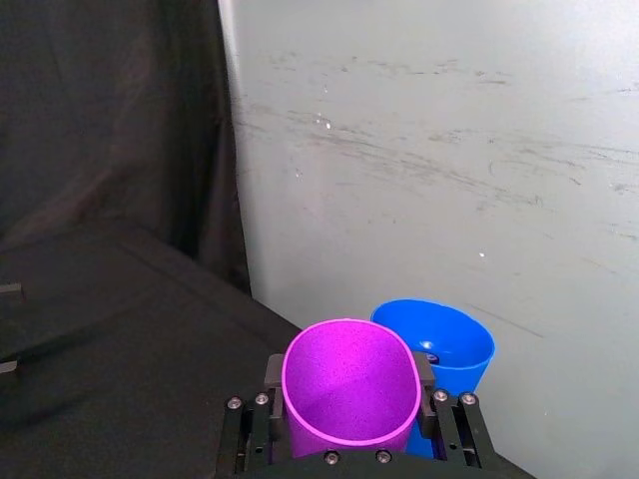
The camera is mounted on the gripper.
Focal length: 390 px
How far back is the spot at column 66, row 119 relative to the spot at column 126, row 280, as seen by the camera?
12 centimetres
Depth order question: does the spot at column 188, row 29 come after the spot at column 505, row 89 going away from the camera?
Yes
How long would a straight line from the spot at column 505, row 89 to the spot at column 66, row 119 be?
70 centimetres
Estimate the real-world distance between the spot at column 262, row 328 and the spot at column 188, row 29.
62 centimetres
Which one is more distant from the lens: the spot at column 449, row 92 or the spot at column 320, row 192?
The spot at column 320, row 192
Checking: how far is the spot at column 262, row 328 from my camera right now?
48 centimetres
